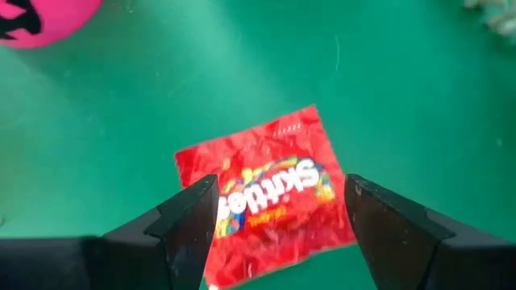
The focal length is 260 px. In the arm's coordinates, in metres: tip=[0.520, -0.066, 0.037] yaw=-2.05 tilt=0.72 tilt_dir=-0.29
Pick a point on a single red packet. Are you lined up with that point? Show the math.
Single red packet: pixel (262, 193)
Where the gripper would land if lowered vertically: (286, 197)
Error right in the image ≈ -0.012 m
Error up in the image ≈ 0.002 m
Image right, in the arm's axes = (cos(yaw), sin(yaw)) = (cos(-2.05), sin(-2.05)) = (-0.461, -0.887)
Image up, in the arm's axes = (-sin(yaw), cos(yaw)) = (0.887, -0.461)
Move = error right * image right + error up * image up = -0.012 * (-0.461, -0.887) + 0.002 * (0.887, -0.461) = (0.007, 0.010) m
Goal = tip + move = (0.520, -0.066) + (0.007, 0.010) = (0.527, -0.056) m
Length of the move = sqrt(0.007^2 + 0.010^2) = 0.012 m
Lined up (within 0.02 m)? 0.012 < 0.02, so yes
